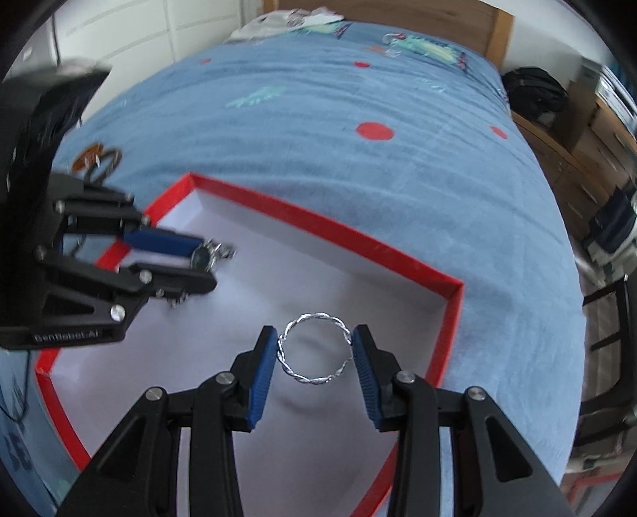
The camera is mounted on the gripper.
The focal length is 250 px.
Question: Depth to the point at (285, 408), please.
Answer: It's about 11.1 cm away.

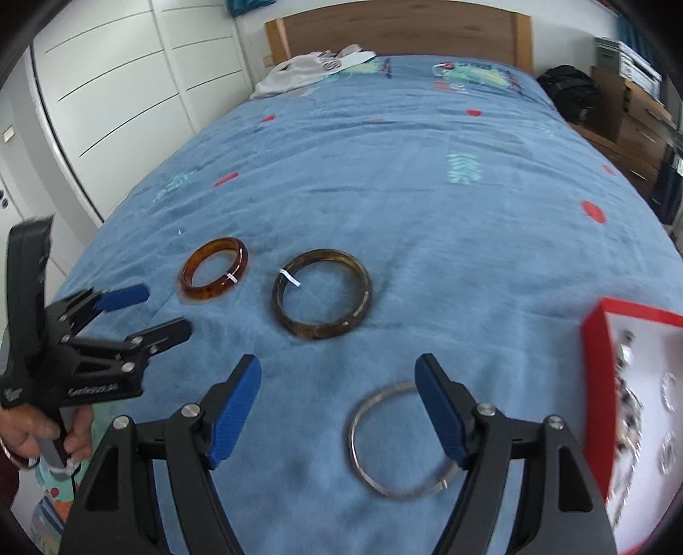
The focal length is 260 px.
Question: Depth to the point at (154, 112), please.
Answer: It's about 79.8 cm away.

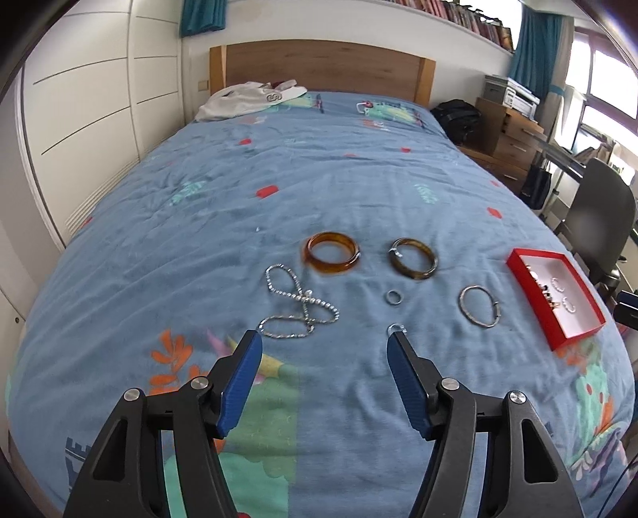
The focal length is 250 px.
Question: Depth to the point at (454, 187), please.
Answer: It's about 57.2 cm away.

